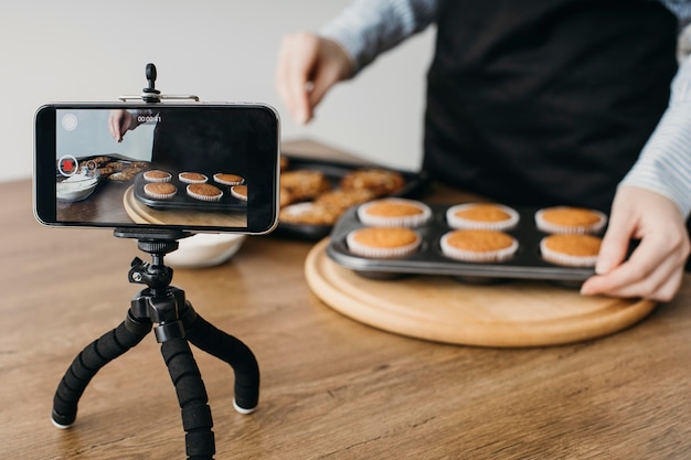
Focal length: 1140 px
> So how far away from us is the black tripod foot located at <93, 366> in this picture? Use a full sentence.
Relative to the camera, the black tripod foot located at <93, 366> sits at a depth of 73.0 centimetres.
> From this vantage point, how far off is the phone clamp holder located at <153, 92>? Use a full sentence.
The phone clamp holder located at <153, 92> appears at a camera distance of 68.5 centimetres.
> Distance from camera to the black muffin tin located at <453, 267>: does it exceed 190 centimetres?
No.
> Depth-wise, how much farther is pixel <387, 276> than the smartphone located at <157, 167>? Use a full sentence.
The offset in depth of pixel <387, 276> relative to the smartphone located at <157, 167> is 31.6 centimetres.
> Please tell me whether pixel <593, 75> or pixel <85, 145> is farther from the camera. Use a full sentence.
Seen from the camera, of pixel <593, 75> and pixel <85, 145> the further one is pixel <593, 75>.
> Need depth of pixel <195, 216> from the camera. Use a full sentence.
Relative to the camera, pixel <195, 216> sits at a depth of 68.9 centimetres.
